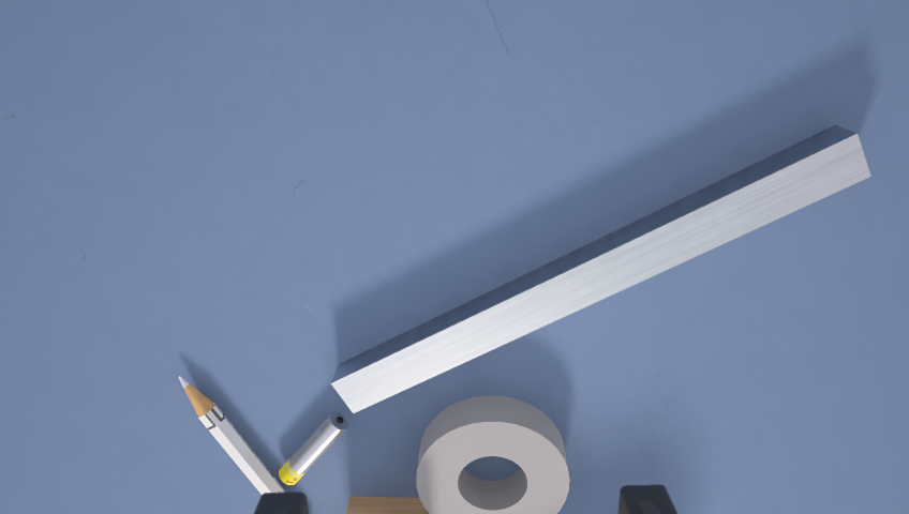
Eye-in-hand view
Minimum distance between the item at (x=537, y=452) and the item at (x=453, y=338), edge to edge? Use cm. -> 2.6
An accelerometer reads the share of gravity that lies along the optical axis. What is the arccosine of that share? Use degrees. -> 23
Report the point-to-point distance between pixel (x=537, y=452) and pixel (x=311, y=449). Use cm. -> 10.5
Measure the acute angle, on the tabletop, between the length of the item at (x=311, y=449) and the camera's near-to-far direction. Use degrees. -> 35
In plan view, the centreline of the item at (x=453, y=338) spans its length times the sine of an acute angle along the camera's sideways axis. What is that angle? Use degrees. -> 56
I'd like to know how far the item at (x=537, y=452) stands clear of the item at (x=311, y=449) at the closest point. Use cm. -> 3.6
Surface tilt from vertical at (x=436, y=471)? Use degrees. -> 90
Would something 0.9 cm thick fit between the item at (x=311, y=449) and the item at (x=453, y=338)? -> Yes.
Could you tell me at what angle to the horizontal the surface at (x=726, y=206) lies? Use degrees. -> 0
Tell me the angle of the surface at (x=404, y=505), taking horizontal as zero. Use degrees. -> 90
